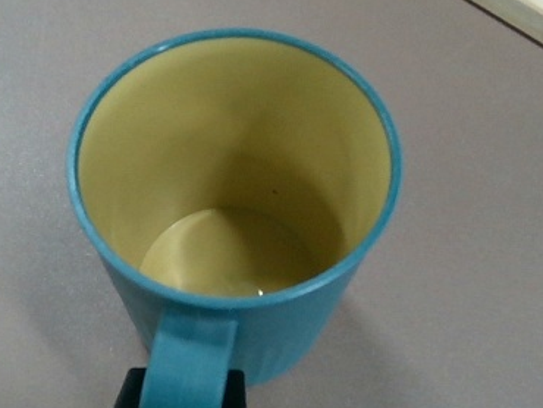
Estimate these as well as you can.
(1) In this picture, how far from the camera is pixel <261, 128>?
Solution: 187 mm.
(2) Between pixel <30, 197> and the handle, which is at greater depth?
Solution: Pixel <30, 197>.
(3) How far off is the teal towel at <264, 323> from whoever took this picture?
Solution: Not in view.
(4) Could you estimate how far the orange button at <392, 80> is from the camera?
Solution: Can't see any orange button.
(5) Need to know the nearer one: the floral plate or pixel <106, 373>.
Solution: Not in this picture.
(6) distance camera the cup at <238, 190>
Solution: 222 mm.
(7) Depth reading at pixel <473, 272>?
Solution: 236 mm.
